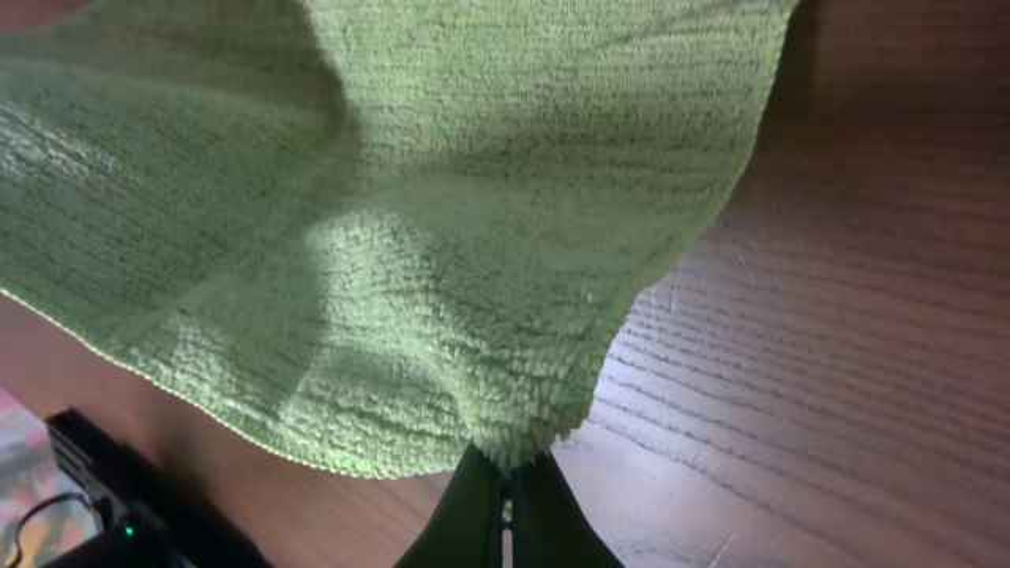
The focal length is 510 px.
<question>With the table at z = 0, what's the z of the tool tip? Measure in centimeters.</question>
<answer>8.3 centimetres.</answer>
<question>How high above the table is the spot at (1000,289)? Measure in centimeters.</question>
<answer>0.0 centimetres.</answer>
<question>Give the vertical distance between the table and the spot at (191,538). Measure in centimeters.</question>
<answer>1.6 centimetres.</answer>
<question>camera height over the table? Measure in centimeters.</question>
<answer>15.0 centimetres.</answer>
